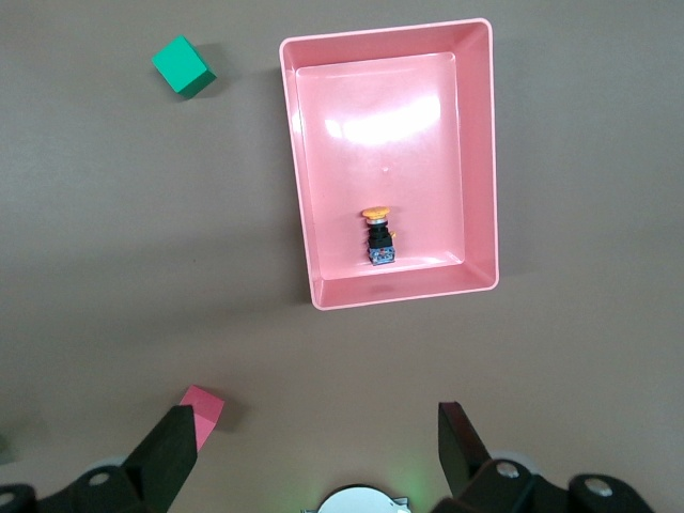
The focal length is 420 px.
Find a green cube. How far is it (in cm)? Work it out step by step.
Position in the image: (179, 63)
Opposite edges: (167, 80), (199, 55)
Size in the image = √((199 - 167)² + (80 - 55)²) = 41 px
True size ≈ 4.9 cm
Depth = focal length × true size / size in the image = 420 × 4.9 / 41 = 50.2 cm
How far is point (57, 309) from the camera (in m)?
0.615
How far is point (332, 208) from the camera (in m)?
0.598
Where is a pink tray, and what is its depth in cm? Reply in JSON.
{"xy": [390, 106], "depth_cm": 56.5}
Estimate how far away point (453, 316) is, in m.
0.647
